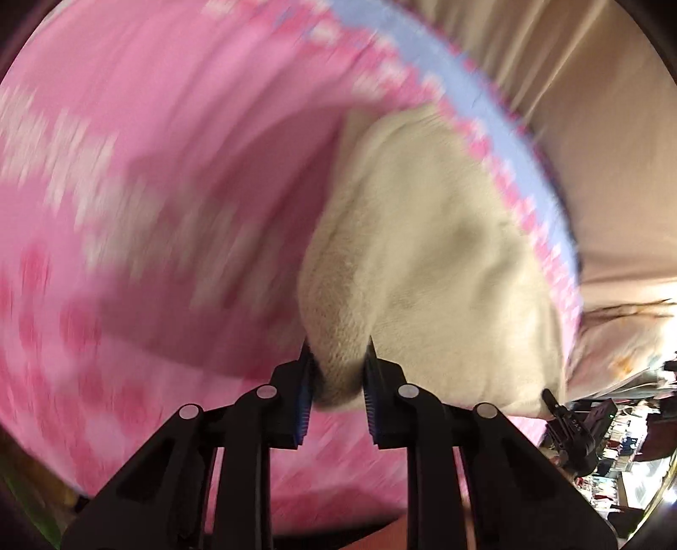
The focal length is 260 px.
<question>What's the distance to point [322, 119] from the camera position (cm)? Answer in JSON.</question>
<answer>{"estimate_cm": 19.4}</answer>
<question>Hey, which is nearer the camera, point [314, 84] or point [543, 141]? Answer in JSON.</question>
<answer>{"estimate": "point [314, 84]"}</answer>
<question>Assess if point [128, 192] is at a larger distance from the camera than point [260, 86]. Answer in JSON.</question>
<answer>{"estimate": false}</answer>
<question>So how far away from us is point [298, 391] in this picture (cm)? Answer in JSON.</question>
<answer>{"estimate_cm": 7.9}</answer>
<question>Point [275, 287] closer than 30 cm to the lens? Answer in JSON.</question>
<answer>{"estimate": true}</answer>
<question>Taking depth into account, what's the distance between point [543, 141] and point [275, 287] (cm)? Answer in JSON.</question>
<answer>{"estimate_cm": 65.7}</answer>
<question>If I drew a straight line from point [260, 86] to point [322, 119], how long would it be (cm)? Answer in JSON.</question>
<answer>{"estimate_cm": 6.2}</answer>
